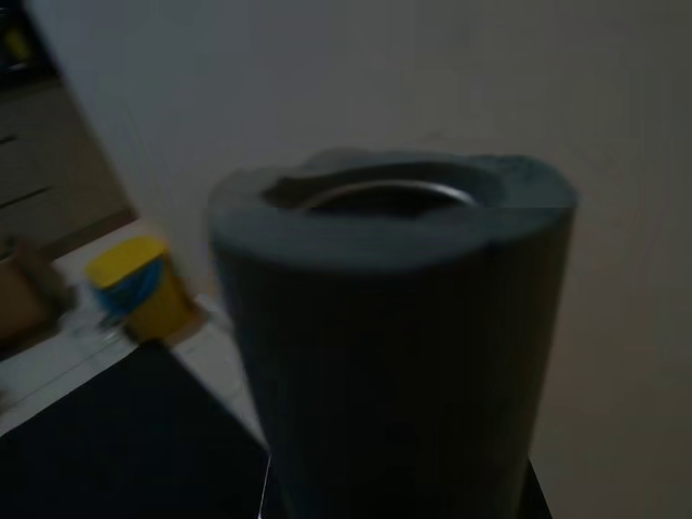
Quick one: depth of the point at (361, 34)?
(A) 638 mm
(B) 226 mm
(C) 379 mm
C
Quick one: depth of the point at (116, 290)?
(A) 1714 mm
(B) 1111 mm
B
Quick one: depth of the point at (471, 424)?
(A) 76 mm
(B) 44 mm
A
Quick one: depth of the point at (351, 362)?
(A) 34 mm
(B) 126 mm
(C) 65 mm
C
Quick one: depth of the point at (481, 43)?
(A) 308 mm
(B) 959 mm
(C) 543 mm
A
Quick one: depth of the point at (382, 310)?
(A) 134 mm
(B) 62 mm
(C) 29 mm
B
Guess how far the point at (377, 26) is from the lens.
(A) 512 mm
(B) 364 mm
B
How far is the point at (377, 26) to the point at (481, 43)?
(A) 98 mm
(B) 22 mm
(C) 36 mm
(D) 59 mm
A
